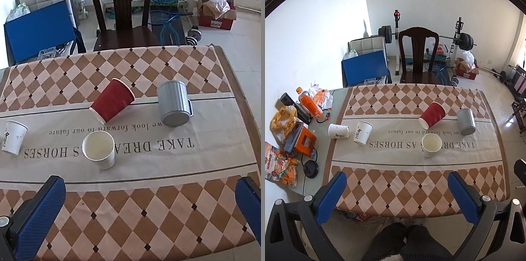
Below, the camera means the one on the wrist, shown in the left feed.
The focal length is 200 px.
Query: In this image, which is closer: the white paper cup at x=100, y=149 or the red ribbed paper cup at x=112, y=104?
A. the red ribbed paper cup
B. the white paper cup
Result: B
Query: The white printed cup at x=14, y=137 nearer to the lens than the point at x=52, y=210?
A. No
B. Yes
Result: A
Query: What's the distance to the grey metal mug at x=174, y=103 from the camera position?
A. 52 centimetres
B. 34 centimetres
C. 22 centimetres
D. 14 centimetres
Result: A
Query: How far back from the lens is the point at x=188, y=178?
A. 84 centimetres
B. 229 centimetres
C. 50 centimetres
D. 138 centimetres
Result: C
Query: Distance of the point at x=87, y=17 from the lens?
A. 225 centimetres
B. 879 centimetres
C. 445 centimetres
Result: A
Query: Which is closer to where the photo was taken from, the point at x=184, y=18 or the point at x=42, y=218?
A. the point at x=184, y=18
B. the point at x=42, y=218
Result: B
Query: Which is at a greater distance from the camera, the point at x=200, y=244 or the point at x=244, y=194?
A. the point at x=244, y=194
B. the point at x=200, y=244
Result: B
